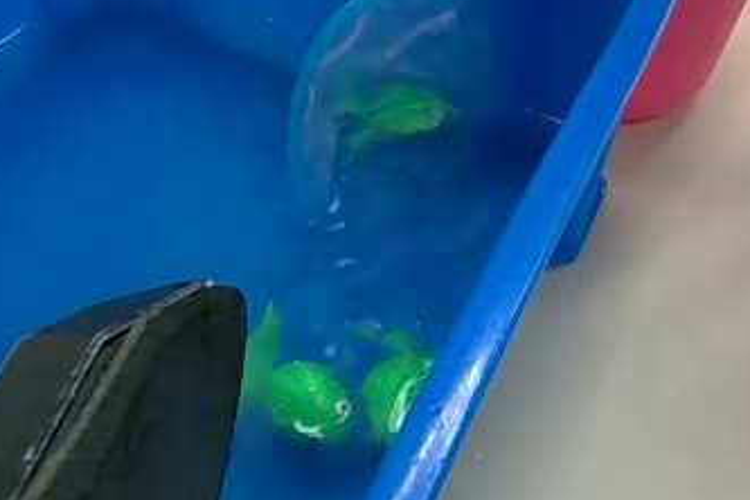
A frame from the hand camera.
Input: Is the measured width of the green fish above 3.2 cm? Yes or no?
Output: No
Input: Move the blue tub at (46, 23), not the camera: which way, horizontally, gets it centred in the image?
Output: Right
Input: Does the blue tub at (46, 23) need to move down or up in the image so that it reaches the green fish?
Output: Down
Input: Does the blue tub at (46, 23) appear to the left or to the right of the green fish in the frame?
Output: Left
